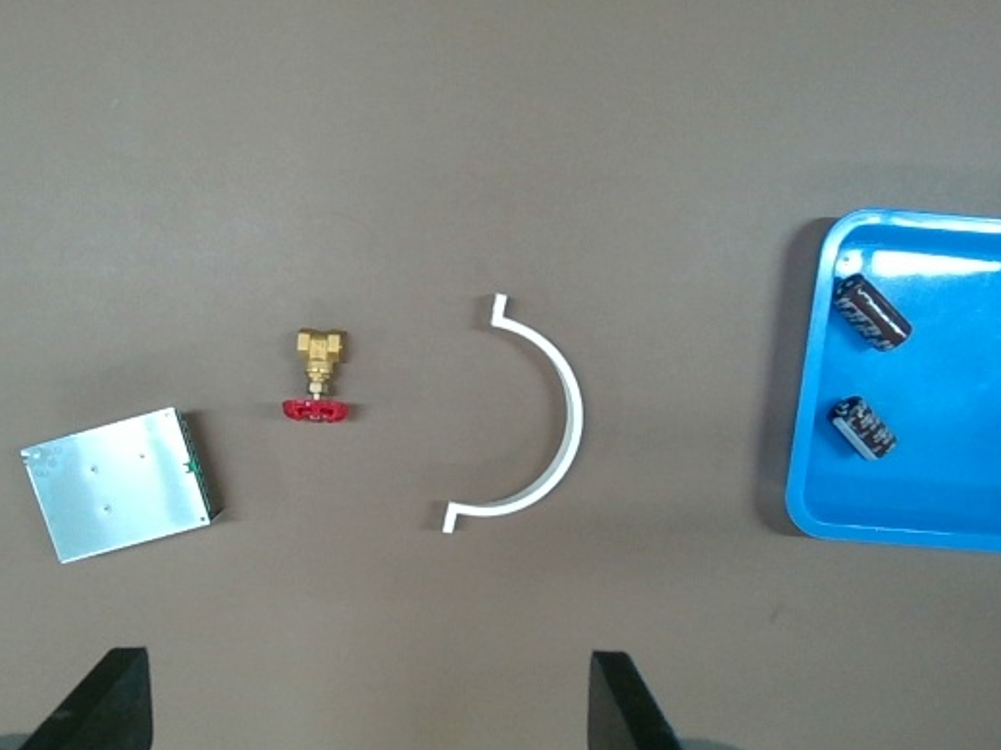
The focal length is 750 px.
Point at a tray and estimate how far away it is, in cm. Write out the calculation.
Position in the image: (949, 381)
Opposite edges: (902, 546), (929, 212)
Size in the image = sqrt((929 - 902)**2 + (546 - 212)**2) = 335 px
Real size ~ 26.5 cm
Distance from the camera = focal length * real size / size in the image = 750 * 26.5 / 335 = 59.3 cm
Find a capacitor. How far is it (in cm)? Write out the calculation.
Position in the image: (863, 425)
Opposite edges: (837, 403), (886, 452)
Size in the image = sqrt((886 - 837)**2 + (452 - 403)**2) = 69 px
Real size ~ 5.3 cm
Distance from the camera = focal length * real size / size in the image = 750 * 5.3 / 69 = 57.6 cm
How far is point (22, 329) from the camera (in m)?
0.61
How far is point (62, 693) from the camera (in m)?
0.65
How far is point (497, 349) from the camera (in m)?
0.61
